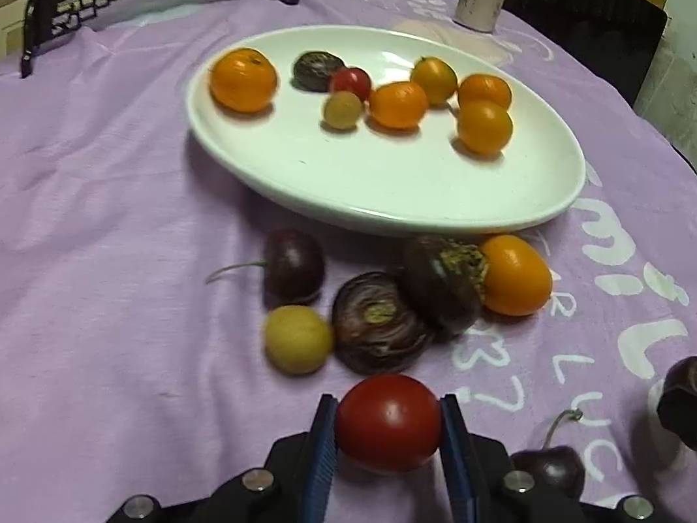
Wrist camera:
Weighing the red tomato at (387, 420) against the wrinkled lilac cloth at (51, 240) for camera distance, the nearer is the red tomato.
In reality, the red tomato at (387, 420) is 0.029 m wide.
